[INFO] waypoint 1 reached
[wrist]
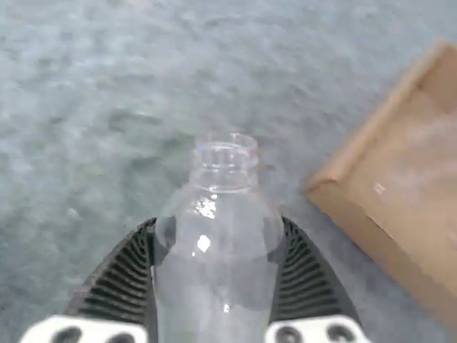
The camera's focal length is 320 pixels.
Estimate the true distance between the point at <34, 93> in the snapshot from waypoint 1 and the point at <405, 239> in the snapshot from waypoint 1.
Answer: roughly 0.315 m
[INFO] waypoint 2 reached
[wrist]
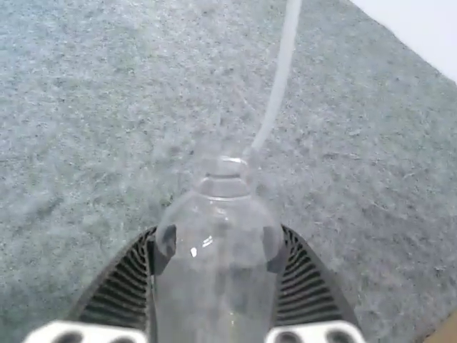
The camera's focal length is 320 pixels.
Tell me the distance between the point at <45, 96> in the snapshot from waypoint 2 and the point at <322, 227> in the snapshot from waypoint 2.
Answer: roughly 0.239 m
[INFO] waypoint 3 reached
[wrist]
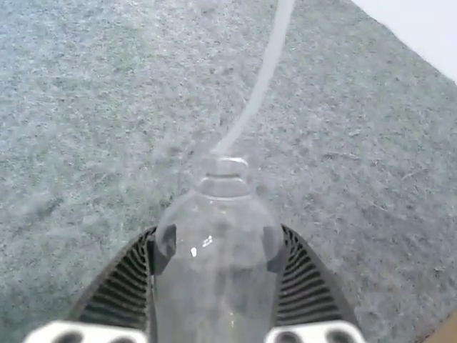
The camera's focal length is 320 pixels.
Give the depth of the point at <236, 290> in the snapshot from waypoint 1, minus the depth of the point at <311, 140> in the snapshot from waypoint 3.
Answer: -0.164 m
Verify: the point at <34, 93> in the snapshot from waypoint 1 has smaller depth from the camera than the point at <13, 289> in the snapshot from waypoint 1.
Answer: no
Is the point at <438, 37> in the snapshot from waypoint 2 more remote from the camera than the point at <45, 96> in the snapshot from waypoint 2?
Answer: yes
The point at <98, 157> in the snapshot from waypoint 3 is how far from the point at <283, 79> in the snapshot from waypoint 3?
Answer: roughly 0.180 m
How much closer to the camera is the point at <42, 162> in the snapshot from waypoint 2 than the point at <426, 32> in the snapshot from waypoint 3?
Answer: 0.123 m
